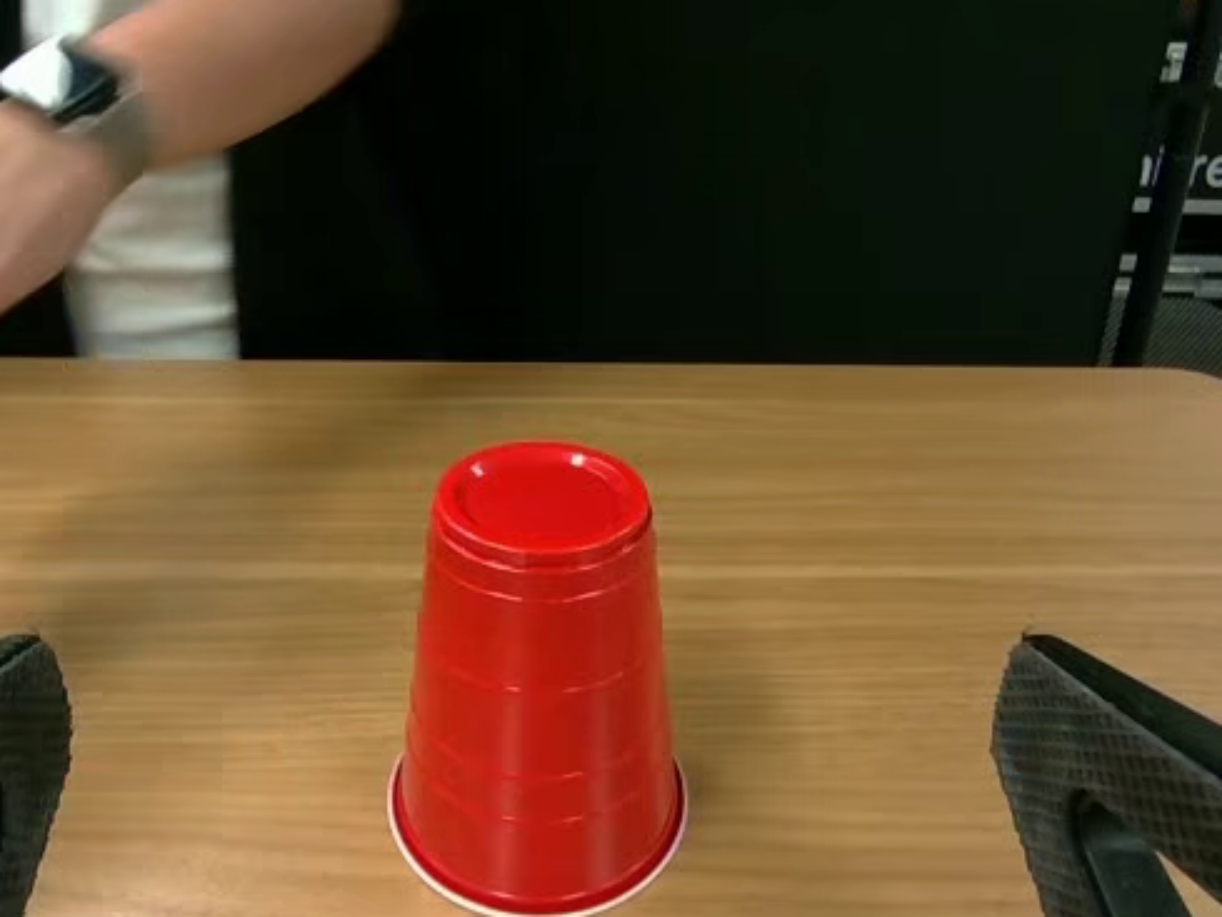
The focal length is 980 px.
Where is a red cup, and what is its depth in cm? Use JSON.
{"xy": [538, 795], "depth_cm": 27.6}
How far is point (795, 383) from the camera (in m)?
0.623
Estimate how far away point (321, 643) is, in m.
0.386
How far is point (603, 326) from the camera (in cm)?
84.7
